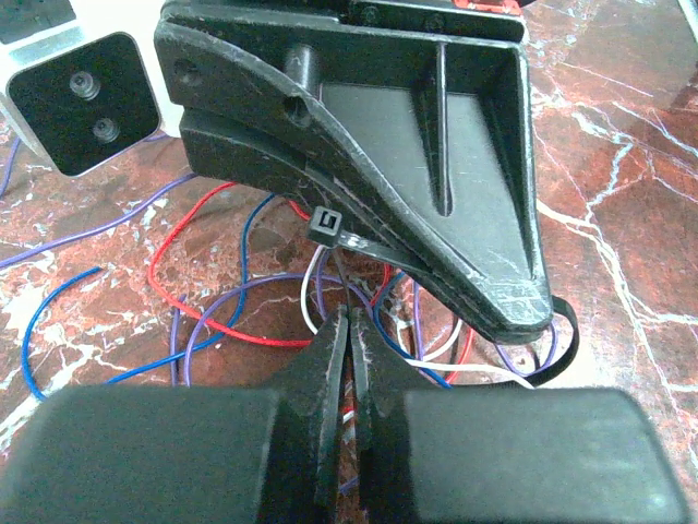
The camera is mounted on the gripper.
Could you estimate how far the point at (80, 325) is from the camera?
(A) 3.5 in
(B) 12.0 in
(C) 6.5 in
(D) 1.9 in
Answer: C
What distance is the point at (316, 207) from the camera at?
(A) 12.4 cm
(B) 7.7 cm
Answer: A
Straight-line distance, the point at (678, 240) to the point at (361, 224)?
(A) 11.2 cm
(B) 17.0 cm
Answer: B
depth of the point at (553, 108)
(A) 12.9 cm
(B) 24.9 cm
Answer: B
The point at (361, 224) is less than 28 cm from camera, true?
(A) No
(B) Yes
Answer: B
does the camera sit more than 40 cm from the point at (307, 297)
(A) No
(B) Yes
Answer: A
